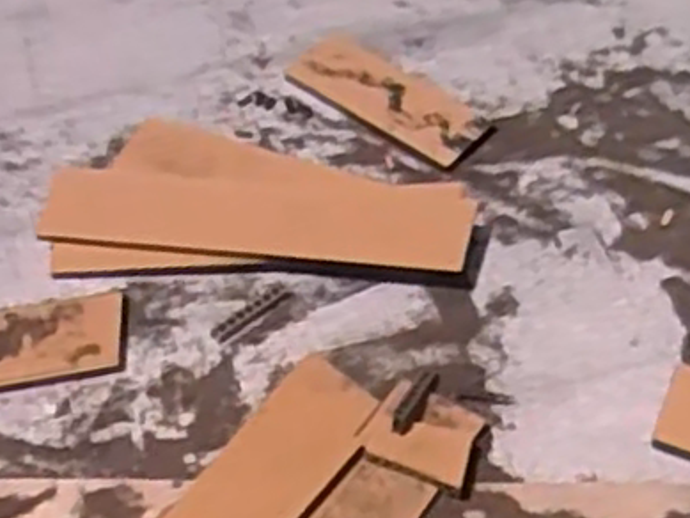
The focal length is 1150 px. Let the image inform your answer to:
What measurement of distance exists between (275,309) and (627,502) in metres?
0.636

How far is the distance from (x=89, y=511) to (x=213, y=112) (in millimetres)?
820

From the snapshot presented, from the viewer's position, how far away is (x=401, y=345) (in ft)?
6.070

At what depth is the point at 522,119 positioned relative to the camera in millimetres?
2166

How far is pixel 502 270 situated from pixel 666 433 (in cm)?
39.3

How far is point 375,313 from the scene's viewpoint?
6.174ft

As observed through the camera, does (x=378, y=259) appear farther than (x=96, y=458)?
Yes

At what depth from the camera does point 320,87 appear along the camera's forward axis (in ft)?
7.209

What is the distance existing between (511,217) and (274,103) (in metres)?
0.506

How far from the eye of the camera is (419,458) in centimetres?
166.1

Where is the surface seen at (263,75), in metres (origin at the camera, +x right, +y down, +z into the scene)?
(-0.157, -0.353, 2.219)

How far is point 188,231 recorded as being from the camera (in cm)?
192.6

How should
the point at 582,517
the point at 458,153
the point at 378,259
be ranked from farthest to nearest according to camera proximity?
1. the point at 458,153
2. the point at 378,259
3. the point at 582,517

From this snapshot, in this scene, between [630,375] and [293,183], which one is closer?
[630,375]

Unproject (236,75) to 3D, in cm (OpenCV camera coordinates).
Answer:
(-20.8, -35.3, 222.3)

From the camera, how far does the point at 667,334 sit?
1841mm

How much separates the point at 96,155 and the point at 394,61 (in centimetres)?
60.1

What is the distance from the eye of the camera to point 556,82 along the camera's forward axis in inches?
87.20

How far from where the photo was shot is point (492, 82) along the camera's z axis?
7.292 feet

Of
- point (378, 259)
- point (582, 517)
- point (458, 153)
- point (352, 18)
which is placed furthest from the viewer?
point (352, 18)

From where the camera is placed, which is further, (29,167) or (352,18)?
(352,18)

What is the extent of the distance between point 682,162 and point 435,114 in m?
0.460

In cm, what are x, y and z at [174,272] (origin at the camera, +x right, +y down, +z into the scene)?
(-28.4, 2.2, 192.2)
